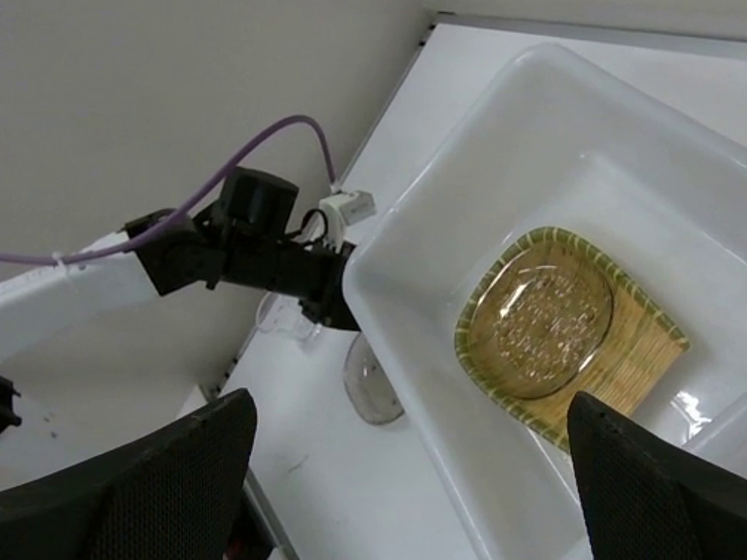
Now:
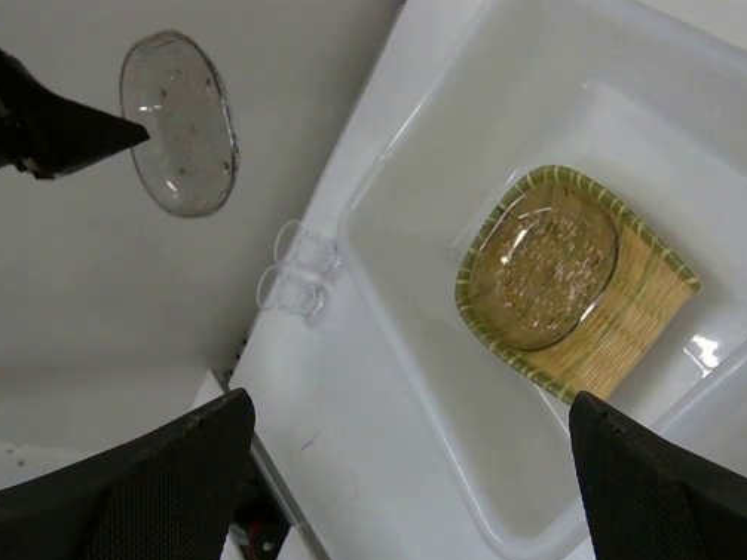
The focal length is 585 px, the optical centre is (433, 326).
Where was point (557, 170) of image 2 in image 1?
[556, 231]
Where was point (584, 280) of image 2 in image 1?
[579, 334]
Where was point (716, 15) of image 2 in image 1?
[710, 102]
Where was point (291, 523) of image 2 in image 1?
[274, 545]
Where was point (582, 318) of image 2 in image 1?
[580, 370]
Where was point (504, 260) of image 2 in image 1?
[502, 312]
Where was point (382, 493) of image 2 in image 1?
[371, 523]
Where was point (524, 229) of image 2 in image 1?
[523, 284]
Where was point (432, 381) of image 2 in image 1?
[437, 420]
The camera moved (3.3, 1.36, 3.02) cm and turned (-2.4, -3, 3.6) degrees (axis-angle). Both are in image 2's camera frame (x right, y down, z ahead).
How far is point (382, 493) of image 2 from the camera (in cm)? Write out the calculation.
In image 1: (371, 523)
Lens distortion: small
Corrected for the turn = (371, 523) rotated by (2.4, 3, -3.6) degrees = (414, 498)
Disparity in x = 414 - 382 = 32 px
Pixels from centre = 414 - 433 = -19 px
Depth = (focal length * move right - pixels from centre * move ahead) / disparity = (585 * 3.3 - (-19) * 3.02) / 32 = (1930.5 - (-57.38)) / 32 = 1987.88 / 32 = 62.1 cm
